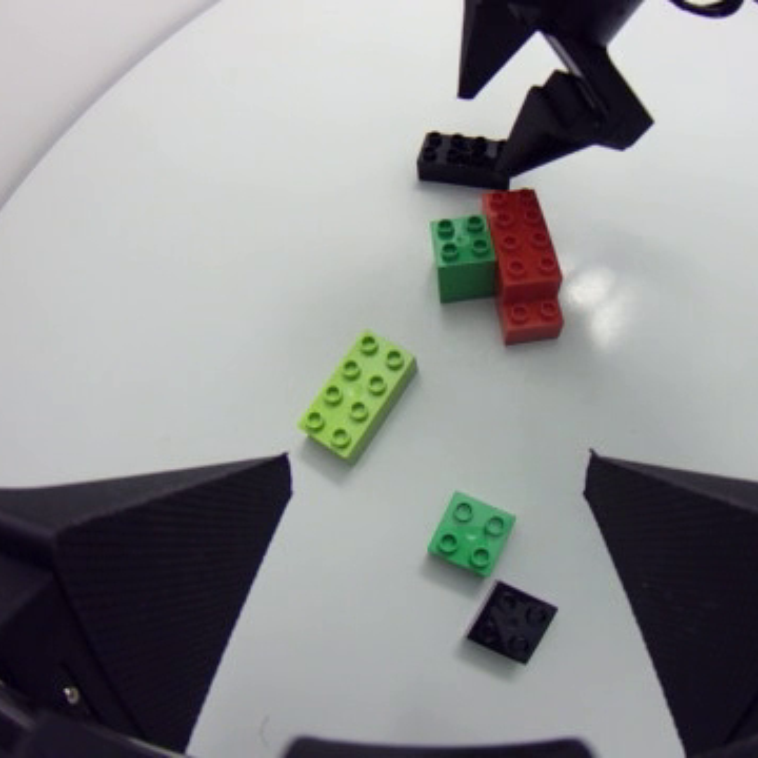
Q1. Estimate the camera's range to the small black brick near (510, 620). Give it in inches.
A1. 7.4 in

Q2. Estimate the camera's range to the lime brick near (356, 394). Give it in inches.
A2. 9.3 in

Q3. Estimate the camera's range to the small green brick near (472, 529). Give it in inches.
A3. 8.1 in

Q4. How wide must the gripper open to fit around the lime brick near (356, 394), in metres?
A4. 0.034 m

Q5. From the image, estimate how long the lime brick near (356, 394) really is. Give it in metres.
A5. 0.062 m

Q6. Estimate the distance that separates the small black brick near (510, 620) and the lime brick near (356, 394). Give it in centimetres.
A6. 13.2 cm

